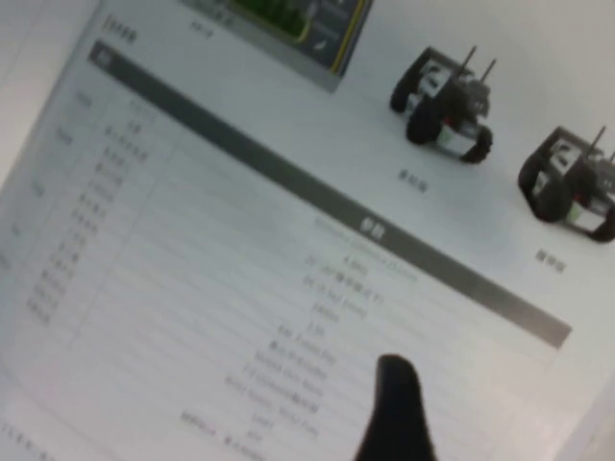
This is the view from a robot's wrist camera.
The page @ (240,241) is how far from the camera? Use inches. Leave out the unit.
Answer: 7.2
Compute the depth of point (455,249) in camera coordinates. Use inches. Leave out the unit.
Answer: 6.9
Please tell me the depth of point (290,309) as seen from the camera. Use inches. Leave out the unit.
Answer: 7.1
